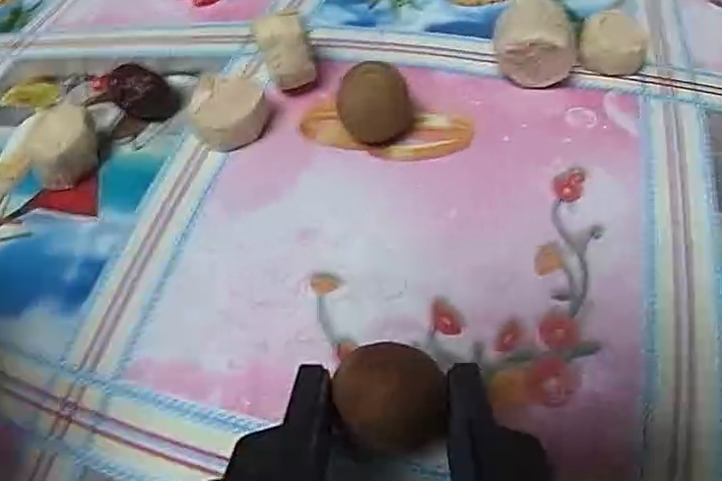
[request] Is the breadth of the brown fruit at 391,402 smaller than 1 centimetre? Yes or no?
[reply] No
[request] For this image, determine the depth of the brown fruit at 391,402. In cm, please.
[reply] ~10.2 centimetres
